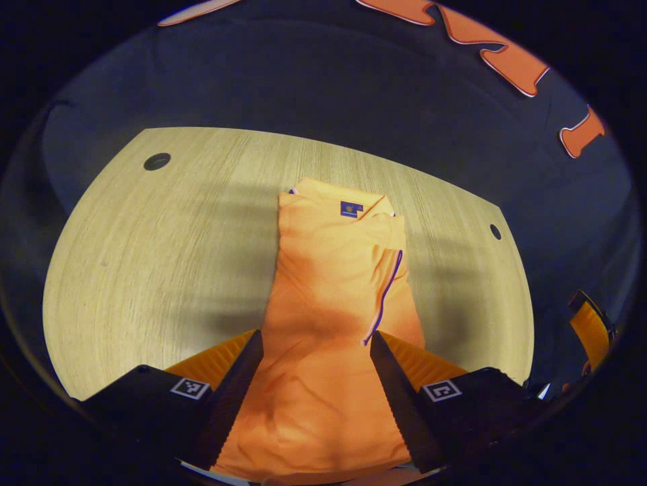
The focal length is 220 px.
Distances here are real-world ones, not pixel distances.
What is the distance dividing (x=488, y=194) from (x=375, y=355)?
627mm

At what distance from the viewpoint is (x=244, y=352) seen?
0.109 m

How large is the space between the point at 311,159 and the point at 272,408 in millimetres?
473

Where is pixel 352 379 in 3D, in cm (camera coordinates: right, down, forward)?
(3.6, 18.4, 20.7)

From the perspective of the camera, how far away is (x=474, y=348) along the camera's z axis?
26.3cm

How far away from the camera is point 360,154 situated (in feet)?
1.545

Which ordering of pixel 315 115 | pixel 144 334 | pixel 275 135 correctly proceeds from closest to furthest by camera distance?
pixel 144 334
pixel 315 115
pixel 275 135

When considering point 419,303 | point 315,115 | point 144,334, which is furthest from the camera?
point 315,115

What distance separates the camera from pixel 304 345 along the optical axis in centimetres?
21.7

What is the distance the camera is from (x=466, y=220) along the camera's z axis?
429 mm

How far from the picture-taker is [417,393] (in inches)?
2.64

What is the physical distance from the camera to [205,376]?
76mm

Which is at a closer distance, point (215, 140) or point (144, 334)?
point (144, 334)

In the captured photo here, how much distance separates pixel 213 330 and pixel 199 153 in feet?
1.215

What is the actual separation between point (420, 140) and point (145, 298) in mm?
573

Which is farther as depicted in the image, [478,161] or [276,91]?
[478,161]

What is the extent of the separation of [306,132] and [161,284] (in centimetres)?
41.3

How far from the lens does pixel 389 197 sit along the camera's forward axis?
16.21 inches

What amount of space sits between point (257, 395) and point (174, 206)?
0.318 metres

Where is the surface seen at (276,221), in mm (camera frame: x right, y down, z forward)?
(-68, -35, 307)

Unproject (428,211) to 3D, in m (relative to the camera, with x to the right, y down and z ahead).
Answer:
(0.226, -0.078, 0.419)

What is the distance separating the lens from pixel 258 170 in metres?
0.360
